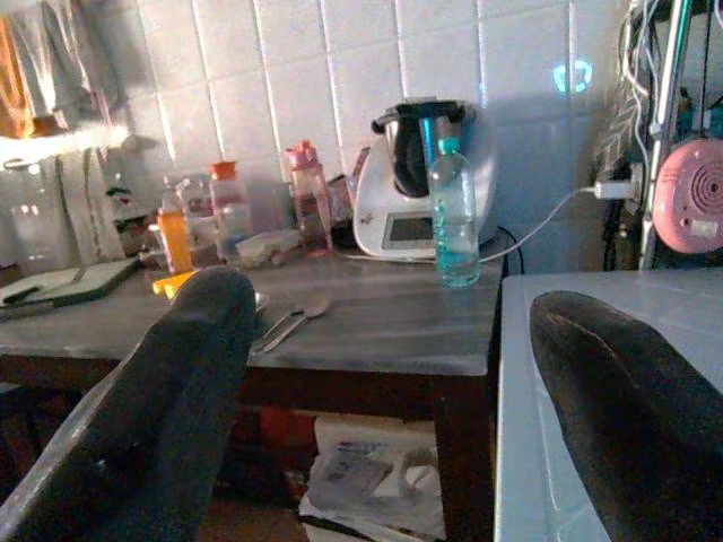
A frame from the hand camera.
1. So how far away from us is the surface at [511, 468] in this picture? Use centimeters. No need to be exact.
30 cm
2. So how far away from us is the surface at [442, 46] in this picture? Use centimeters. No need to be exact.
102 cm
3. So how far away from us is the surface at [516, 455] in this picture? Use centimeters. No need to be exact.
31 cm
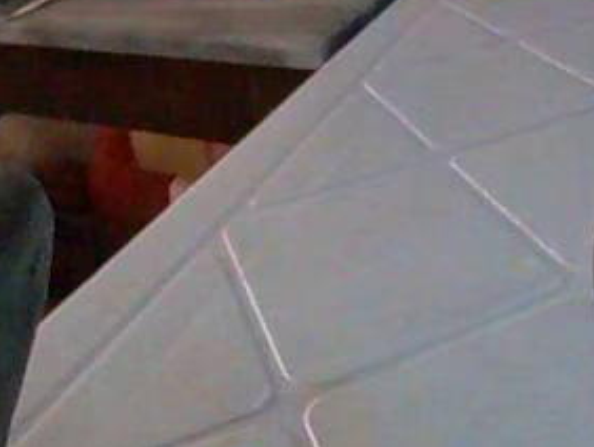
4. So how far away from us is the surface at [224, 83] in this picture? Use centimeters. No need to be exact.
55 cm
5. So how far away from us is the surface at [291, 36] in this picture? Use centimeters. No need to be exact.
53 cm
6. So how far away from us is the surface at [123, 433] in this picture? Use centimeters. No need to be exact.
24 cm
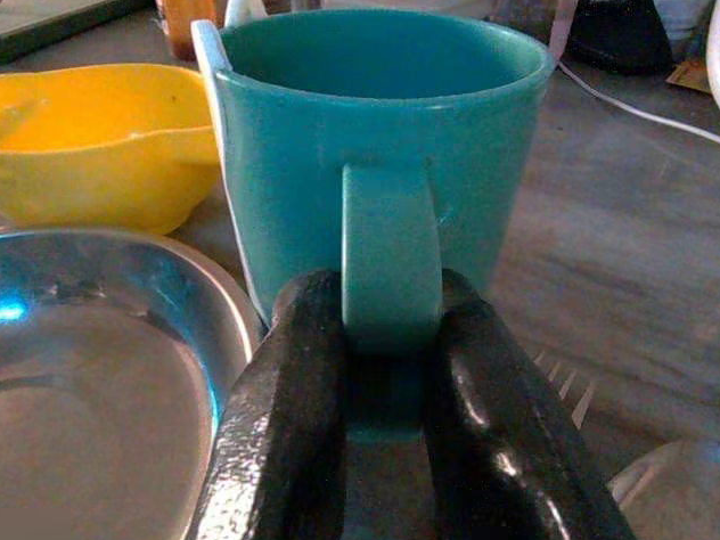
7. So how far away from us is the surface at [242, 43] in this picture? Use centimeters. No need to be exact.
12 cm
8. So how far away from us is the surface at [228, 312] in this picture? Use centimeters. No need to be exact.
14 cm
9. So how far away from us is the surface at [263, 253] in this picture? Use centimeters. No need to be exact.
11 cm
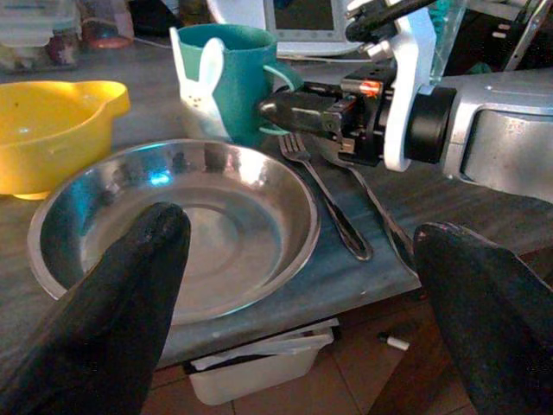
10. So how far away from us is the surface at [492, 246] in this picture? Use centimeters. No need to be exact.
8 cm
11. So how far away from us is the surface at [443, 271] in this picture? Use centimeters. No need to be exact.
8 cm
12. So how far away from us is the surface at [464, 213] in this picture? Use centimeters. No need to be exact.
26 cm
